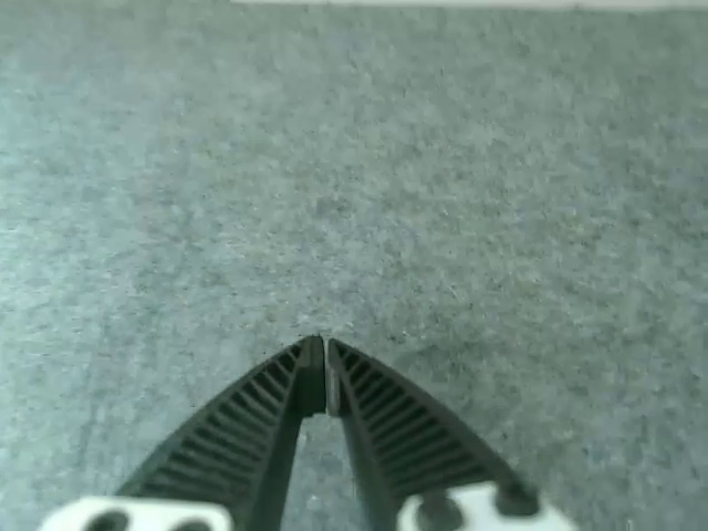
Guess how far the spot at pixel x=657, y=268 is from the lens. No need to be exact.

It's 28 cm away.

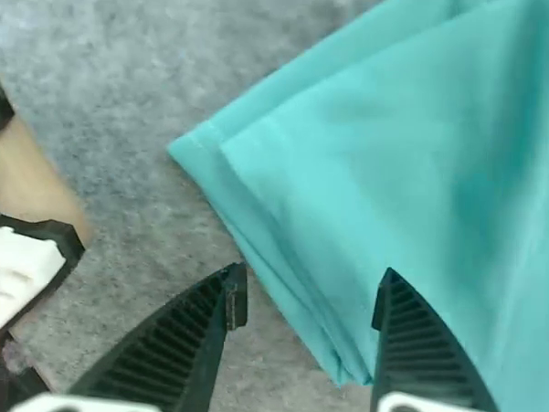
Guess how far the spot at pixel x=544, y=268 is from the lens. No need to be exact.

It's 15 cm away.

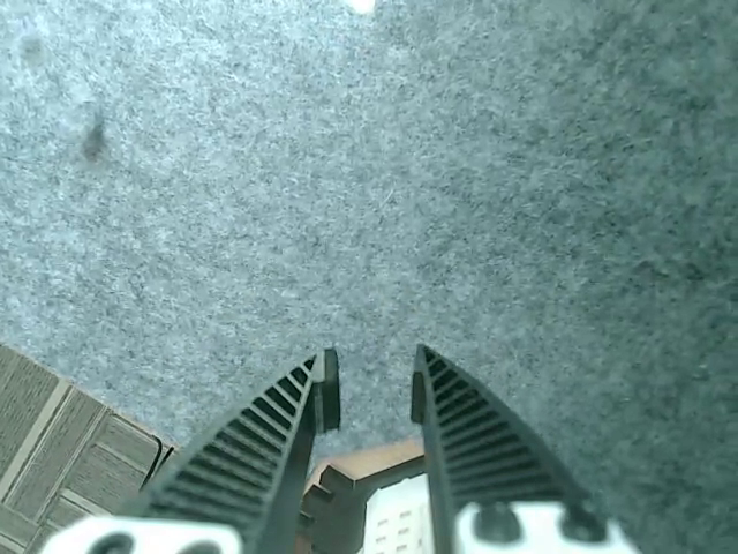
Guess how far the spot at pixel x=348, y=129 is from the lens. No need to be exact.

It's 20 cm away.

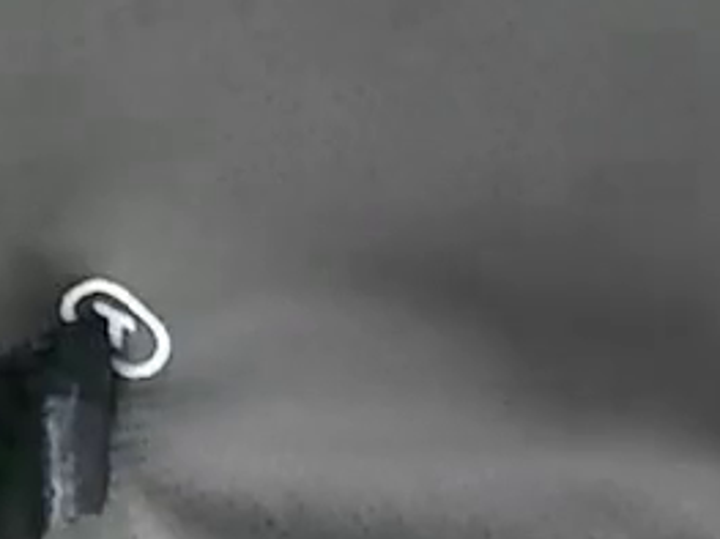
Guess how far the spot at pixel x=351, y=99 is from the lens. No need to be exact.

It's 11 cm away.

